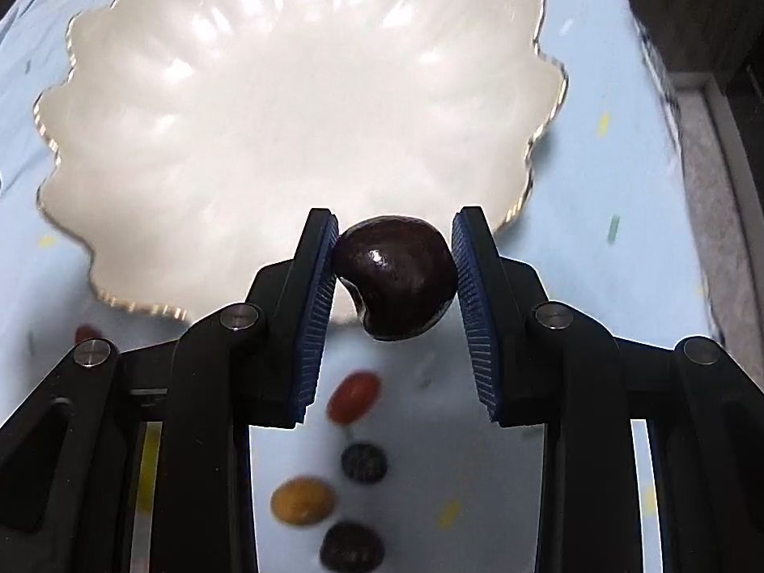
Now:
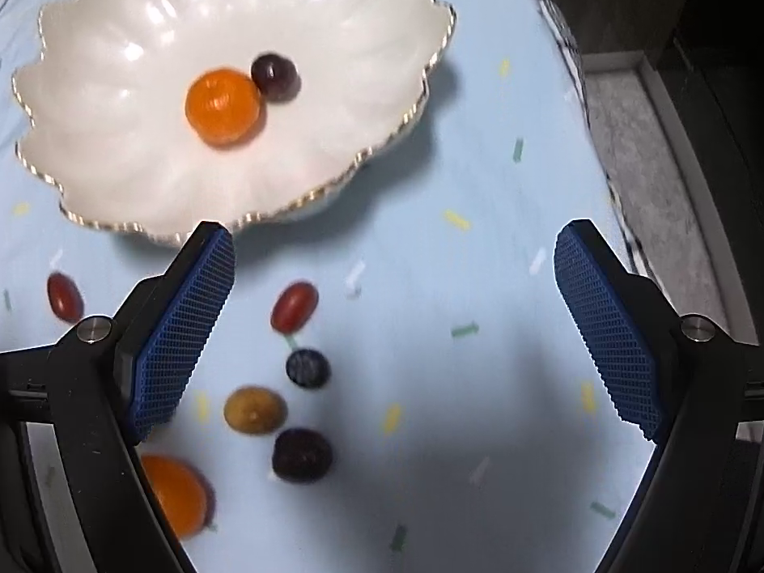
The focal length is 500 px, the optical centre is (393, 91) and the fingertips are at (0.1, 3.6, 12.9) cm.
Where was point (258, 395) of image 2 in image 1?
[310, 490]
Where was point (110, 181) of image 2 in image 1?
[146, 230]
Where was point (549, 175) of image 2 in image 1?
[646, 263]
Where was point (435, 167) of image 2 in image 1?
[522, 242]
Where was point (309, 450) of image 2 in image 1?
[360, 549]
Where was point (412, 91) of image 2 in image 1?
[510, 160]
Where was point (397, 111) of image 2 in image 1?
[489, 179]
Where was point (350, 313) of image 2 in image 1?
[416, 406]
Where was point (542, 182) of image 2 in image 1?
[638, 271]
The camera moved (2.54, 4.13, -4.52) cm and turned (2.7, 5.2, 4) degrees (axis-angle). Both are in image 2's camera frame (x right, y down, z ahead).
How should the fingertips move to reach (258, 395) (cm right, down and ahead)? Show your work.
Match in image 1: (310, 490)
Lens distortion: too large to triangulate
Estimated depth ≈ 19.6 cm
Right of the camera ≈ -6.3 cm
Down from the camera ≈ 14.2 cm
From the fingertips = (right, down, depth) - fingertips = (-6.3, 14.2, 19.6) - (0.1, 3.6, 12.9) = (-6.4, 10.6, 6.7) cm
Between the fingers? no
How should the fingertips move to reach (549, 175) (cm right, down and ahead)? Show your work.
Match in image 1: (646, 263)
Lens distortion: too large to triangulate
Estimated depth ≈ 27.8 cm
Right of the camera ≈ 9.1 cm
Down from the camera ≈ 4.9 cm
From the fingertips = (right, down, depth) - fingertips = (9.1, 4.9, 27.8) - (0.1, 3.6, 12.9) = (9.0, 1.3, 14.9) cm
Between the fingers? no
